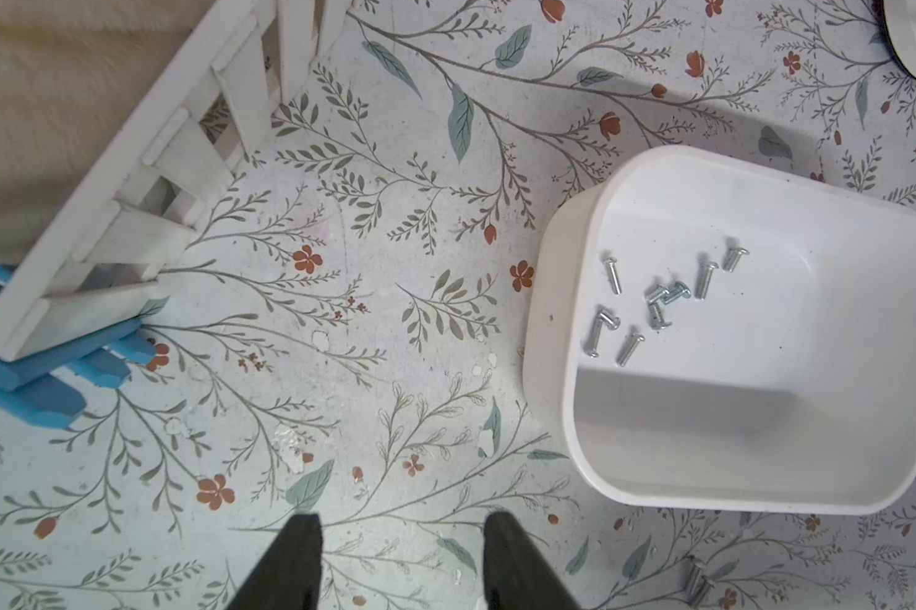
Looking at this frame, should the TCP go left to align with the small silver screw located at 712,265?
no
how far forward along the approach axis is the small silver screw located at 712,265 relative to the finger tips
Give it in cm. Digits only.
19.0
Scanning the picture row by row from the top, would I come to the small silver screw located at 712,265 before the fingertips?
yes
